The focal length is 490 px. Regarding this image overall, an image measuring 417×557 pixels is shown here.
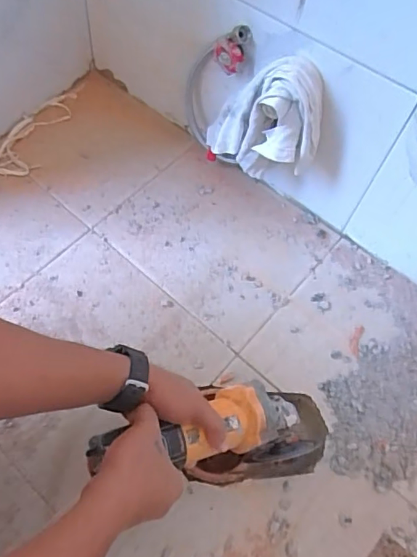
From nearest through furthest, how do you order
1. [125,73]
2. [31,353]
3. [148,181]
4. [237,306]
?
[31,353]
[237,306]
[148,181]
[125,73]

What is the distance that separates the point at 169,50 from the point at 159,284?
414mm

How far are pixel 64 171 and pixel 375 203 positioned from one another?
1.676 feet

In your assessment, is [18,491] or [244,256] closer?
[18,491]

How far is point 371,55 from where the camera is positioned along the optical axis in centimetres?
56.2

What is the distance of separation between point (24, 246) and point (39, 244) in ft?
0.076

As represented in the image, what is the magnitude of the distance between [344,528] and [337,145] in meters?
0.492

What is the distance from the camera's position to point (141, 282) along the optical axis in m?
0.742

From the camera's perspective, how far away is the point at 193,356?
2.278 feet

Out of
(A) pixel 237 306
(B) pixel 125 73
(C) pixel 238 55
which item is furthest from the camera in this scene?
(B) pixel 125 73

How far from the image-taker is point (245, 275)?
2.496ft

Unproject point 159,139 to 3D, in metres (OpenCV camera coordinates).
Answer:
(-0.092, -0.257, 0.889)

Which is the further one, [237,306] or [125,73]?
[125,73]

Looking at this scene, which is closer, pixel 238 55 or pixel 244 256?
pixel 238 55

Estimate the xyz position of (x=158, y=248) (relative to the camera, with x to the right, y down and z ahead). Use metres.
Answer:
(-0.081, -0.049, 0.773)

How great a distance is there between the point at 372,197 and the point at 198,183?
28.3 cm

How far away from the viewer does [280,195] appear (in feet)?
2.716

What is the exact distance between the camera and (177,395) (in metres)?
0.517

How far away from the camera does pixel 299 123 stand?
2.099 feet

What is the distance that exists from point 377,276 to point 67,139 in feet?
1.918

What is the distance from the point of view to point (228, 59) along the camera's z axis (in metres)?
0.681

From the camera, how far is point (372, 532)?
2.029 ft

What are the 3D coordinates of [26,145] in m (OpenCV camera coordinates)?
(-0.328, -0.240, 0.855)
